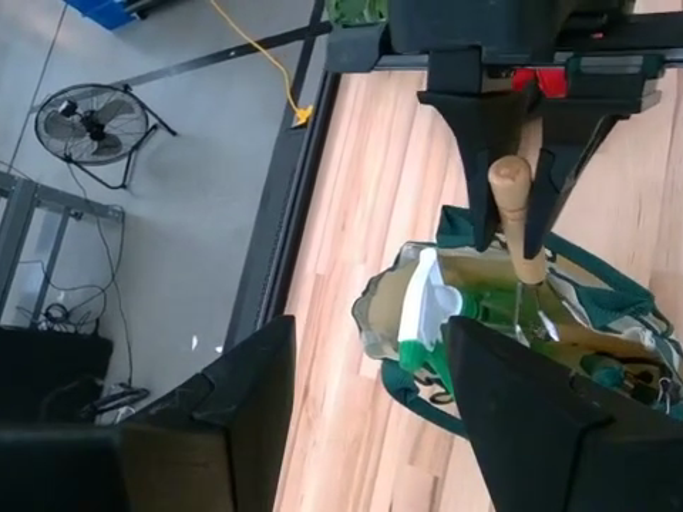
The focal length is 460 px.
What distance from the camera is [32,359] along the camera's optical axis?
202.2 cm

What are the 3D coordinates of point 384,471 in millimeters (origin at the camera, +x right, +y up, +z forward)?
(43, -217, 460)

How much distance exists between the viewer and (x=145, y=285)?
2.271 m

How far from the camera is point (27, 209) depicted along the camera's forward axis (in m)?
2.165

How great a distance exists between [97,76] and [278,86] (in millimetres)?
1925

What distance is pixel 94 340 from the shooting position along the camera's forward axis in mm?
2234

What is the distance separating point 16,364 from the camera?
1.973 metres

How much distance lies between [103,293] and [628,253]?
2.563m

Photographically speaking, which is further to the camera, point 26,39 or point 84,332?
point 26,39

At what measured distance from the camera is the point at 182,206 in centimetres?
225.9

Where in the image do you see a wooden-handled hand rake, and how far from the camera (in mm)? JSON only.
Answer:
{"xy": [517, 214], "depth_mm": 200}

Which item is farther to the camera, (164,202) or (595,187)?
(164,202)

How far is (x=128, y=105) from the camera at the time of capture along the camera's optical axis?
2289 millimetres

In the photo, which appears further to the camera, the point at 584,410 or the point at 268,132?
the point at 268,132

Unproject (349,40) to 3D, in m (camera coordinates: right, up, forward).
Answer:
(0.003, 0.094, 0.202)

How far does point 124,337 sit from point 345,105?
2.052 metres

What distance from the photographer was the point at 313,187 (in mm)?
617

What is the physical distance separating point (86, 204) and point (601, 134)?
8.970 feet
